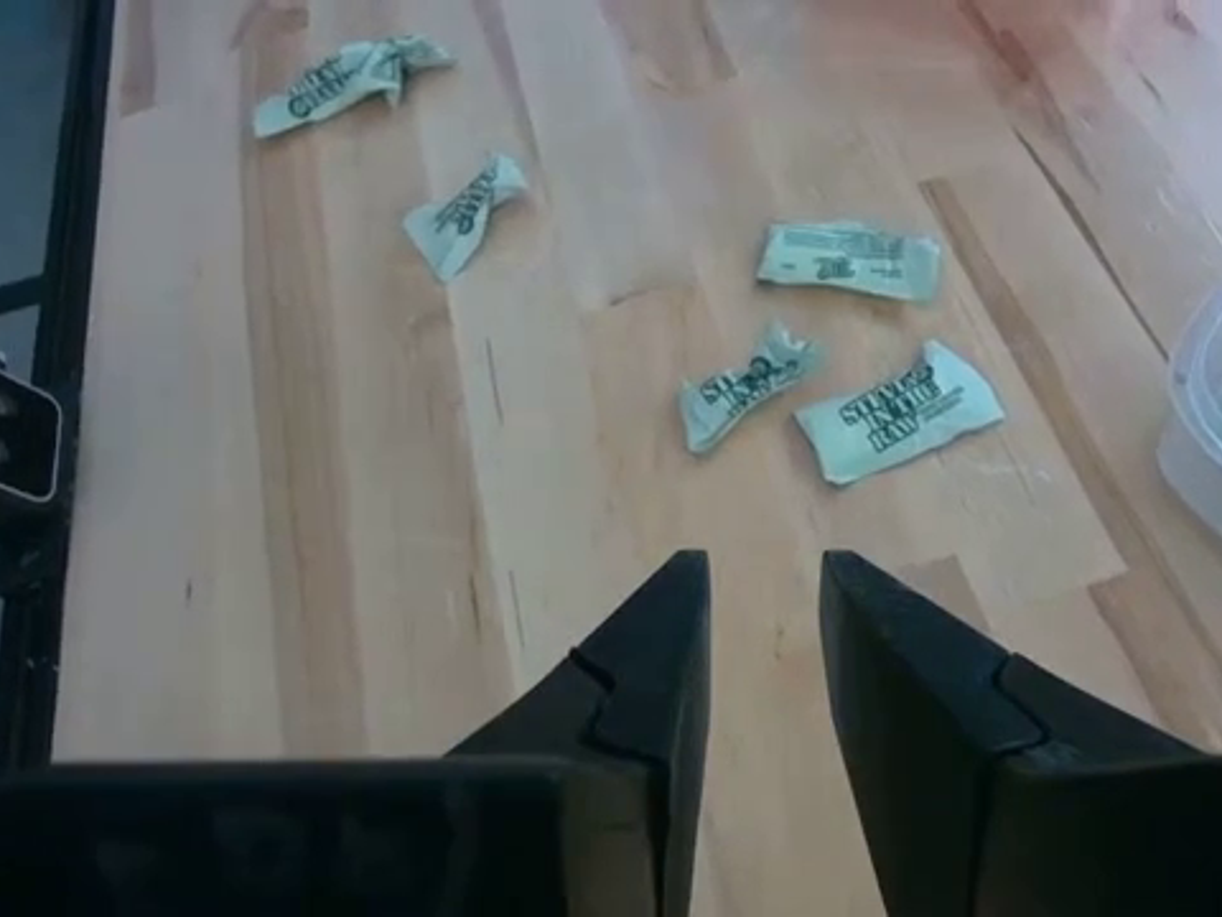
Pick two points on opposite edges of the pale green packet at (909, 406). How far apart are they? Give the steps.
True size ~ 5.8 cm
Opposite edges: (815, 452), (978, 374)
Apparent size = sqrt((978 - 815)**2 + (452 - 374)**2) = 181 px
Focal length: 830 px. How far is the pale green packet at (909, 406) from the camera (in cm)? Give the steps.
Depth = focal length * true size / apparent size = 830 * 5.8 / 181 = 26.6 cm
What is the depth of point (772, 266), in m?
0.290
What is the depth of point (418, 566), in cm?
25.9
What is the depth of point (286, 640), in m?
0.253
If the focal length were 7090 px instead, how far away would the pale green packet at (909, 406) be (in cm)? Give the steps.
Depth = focal length * true size / apparent size = 7090 * 5.8 / 181 = 227.2 cm
